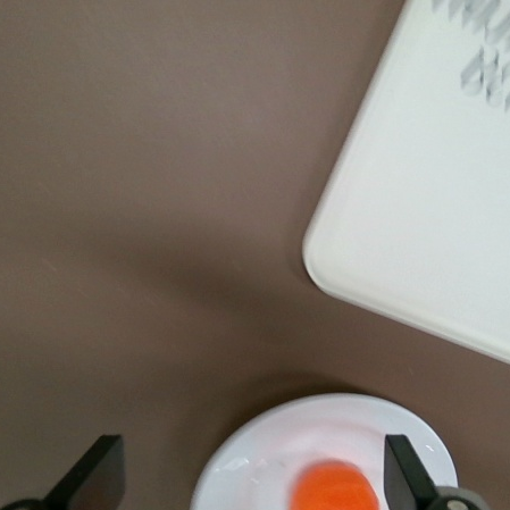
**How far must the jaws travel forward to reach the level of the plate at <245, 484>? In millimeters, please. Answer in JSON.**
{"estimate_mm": 201}

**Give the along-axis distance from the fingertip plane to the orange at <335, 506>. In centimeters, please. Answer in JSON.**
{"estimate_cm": 16.9}

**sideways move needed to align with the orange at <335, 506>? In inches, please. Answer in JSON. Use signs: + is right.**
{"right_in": 2.0}

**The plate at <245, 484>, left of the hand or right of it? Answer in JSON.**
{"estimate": "left"}

